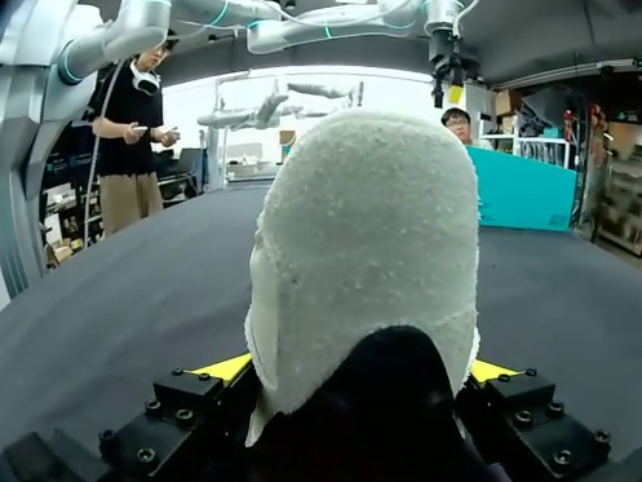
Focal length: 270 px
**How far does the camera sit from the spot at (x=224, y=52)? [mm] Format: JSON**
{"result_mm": 4026}

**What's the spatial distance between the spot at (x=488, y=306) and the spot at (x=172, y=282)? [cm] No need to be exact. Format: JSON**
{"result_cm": 29}

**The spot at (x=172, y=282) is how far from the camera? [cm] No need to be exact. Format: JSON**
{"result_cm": 24}

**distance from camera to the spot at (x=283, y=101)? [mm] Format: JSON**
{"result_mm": 1474}

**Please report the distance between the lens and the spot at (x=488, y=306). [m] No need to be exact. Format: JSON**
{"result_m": 0.18}

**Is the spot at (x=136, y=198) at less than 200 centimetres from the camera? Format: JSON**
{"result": true}

